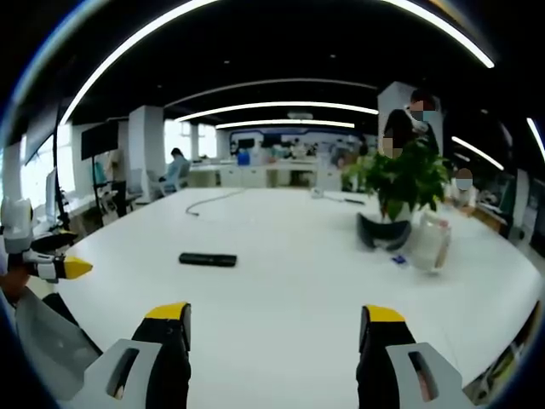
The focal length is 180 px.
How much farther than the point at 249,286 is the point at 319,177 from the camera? around 2.36 m
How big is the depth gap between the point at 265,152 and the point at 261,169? around 0.79 m
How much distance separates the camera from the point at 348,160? around 2.64 m
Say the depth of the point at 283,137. around 5.36 m
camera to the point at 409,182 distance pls around 0.37 m
